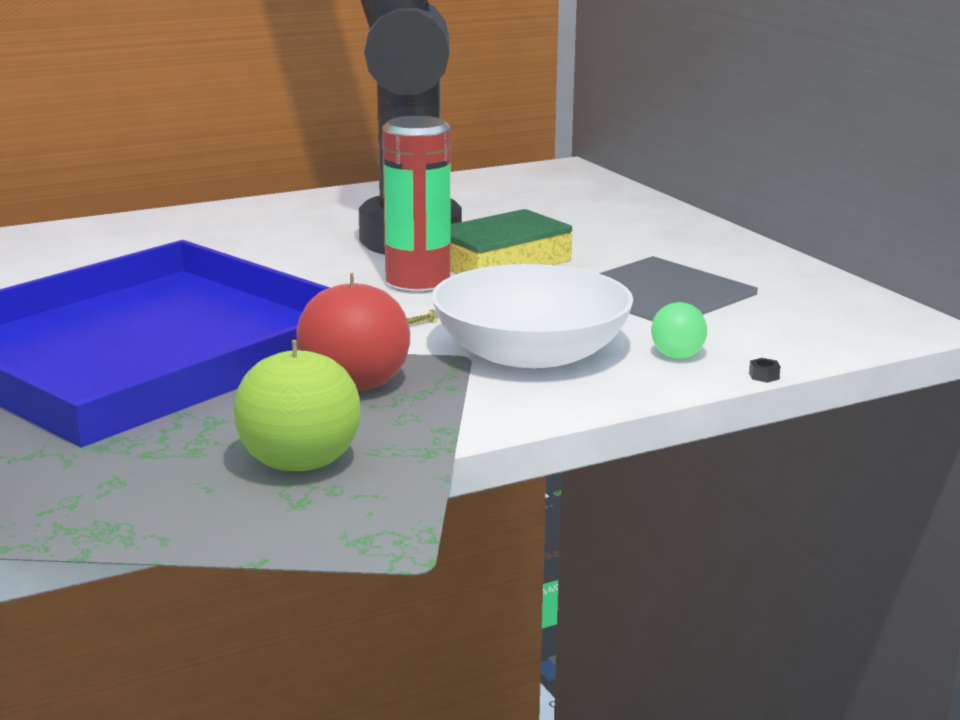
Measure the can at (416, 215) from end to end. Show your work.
Real span ~ 13.8 cm
Opposite edges: (415, 116), (417, 292)
Span in the image = sqrt((417 - 415)**2 + (292 - 116)**2) = 176 px
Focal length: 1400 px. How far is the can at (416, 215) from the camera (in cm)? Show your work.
Distance from the camera = focal length * real span / span in the image = 1400 * 13.8 / 176 = 109.8 cm
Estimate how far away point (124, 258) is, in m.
1.111
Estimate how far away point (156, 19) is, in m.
1.366
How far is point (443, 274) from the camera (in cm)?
112.3
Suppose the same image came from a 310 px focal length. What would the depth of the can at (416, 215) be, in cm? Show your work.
Distance from the camera = focal length * real span / span in the image = 310 * 13.8 / 176 = 24.3 cm
